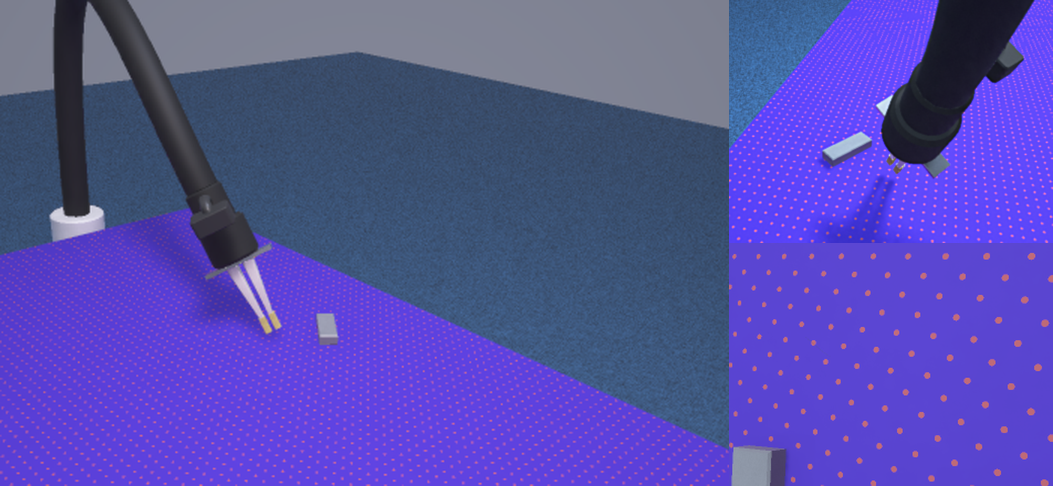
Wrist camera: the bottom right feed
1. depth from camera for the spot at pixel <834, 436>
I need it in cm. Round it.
I'd say 20 centimeters.
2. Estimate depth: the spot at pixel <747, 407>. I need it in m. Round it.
Estimated at 0.22 meters.
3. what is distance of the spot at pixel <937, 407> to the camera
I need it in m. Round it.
Around 0.18 meters.
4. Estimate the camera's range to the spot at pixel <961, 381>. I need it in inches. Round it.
Estimated at 7 inches.
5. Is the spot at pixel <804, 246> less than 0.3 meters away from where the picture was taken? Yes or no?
yes
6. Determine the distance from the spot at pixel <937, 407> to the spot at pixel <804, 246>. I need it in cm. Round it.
My estimate is 11 centimeters.
